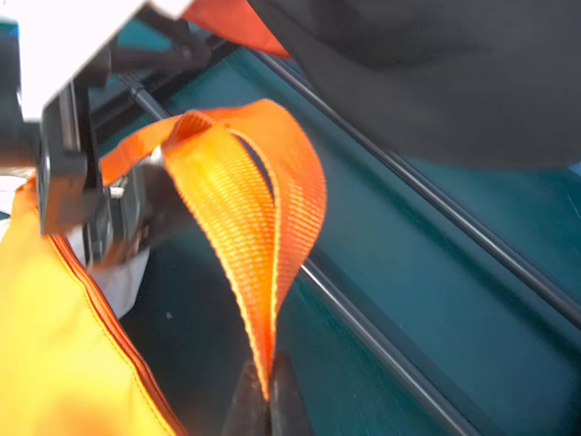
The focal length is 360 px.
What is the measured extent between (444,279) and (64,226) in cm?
36.7

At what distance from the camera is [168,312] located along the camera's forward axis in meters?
0.348

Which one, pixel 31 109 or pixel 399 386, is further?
pixel 399 386

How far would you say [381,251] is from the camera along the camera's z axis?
0.408 meters

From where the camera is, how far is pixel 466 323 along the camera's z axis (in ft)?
1.289

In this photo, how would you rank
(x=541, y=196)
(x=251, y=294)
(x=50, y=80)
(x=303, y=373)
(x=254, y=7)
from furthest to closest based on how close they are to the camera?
(x=541, y=196)
(x=303, y=373)
(x=254, y=7)
(x=50, y=80)
(x=251, y=294)

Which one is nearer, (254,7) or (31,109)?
(31,109)

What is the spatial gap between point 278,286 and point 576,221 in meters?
0.495

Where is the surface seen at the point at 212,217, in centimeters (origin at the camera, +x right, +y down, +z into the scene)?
(-2.2, -0.1, 9.8)

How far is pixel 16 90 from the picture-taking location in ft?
0.450

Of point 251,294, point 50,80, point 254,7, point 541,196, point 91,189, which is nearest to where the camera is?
point 251,294

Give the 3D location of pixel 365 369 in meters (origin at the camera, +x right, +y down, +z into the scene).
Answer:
(0.067, 0.129, 0.360)

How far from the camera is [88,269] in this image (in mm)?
198

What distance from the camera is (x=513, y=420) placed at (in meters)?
0.366

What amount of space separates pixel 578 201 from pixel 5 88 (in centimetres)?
57.7

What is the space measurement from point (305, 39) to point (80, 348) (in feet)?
0.681

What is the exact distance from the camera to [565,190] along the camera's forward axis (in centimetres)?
47.7

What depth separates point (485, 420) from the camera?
362 mm

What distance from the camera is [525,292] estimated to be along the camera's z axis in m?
0.415

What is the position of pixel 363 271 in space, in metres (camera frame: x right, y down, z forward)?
(0.074, 0.050, 0.396)

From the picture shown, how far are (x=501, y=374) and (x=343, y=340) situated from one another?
15.2 cm

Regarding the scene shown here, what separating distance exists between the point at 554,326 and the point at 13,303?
0.473m

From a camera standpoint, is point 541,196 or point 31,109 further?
point 541,196
